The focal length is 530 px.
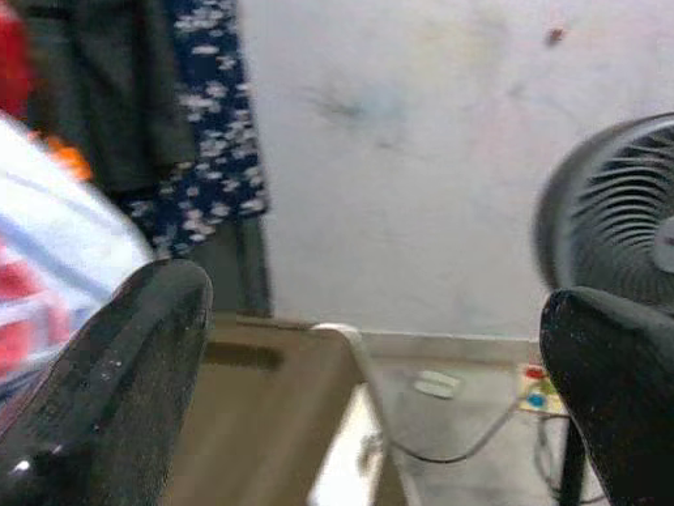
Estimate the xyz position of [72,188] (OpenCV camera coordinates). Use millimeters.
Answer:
(-160, -39, 324)

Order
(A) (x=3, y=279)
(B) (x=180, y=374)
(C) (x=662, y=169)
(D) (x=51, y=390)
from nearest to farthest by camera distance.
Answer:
(D) (x=51, y=390) → (B) (x=180, y=374) → (A) (x=3, y=279) → (C) (x=662, y=169)

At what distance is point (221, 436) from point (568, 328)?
235 mm

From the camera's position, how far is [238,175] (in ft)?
3.770

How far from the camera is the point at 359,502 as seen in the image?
0.997ft

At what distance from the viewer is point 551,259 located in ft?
1.861

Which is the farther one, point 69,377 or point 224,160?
point 224,160

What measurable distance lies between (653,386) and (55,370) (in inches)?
2.96

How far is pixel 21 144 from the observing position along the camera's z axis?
319 mm

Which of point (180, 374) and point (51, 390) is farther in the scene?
point (180, 374)

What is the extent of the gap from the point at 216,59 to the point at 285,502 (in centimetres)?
99.8

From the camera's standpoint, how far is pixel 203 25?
3.394 feet

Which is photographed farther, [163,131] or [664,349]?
[163,131]

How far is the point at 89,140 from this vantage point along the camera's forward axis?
2.691 ft

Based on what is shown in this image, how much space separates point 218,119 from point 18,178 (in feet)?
2.787

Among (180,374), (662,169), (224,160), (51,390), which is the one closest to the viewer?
(51,390)

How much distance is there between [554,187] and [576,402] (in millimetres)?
542

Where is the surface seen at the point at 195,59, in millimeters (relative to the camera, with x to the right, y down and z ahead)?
(-270, -369, 1027)

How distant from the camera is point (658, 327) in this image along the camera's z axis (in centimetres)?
7.4

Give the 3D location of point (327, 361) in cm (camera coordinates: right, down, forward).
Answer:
(-0.6, 6.6, 32.2)

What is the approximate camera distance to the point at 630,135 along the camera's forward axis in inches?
21.14

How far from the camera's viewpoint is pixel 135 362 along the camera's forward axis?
0.066 metres

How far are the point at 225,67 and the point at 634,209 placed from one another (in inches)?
32.90
